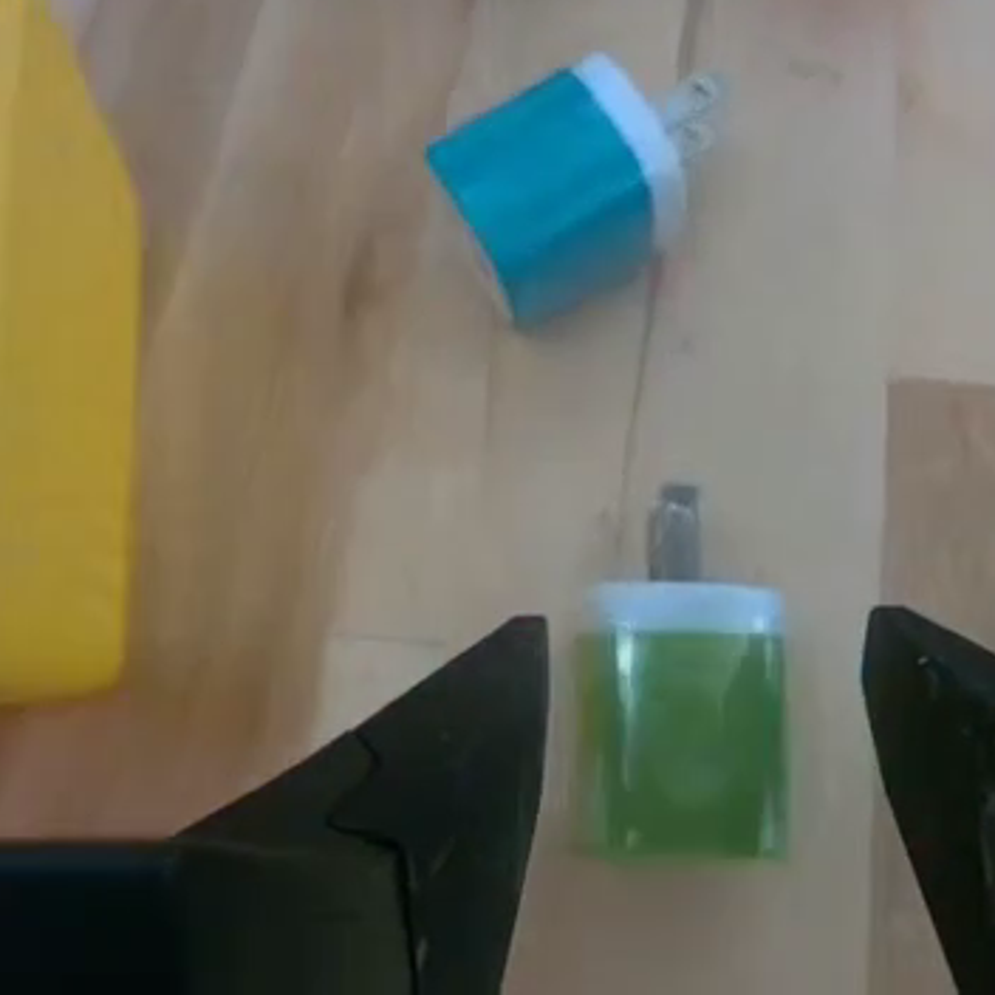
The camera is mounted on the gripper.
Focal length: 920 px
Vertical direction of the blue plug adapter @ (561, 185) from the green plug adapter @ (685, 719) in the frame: up
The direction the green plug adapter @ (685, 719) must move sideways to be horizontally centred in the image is left.
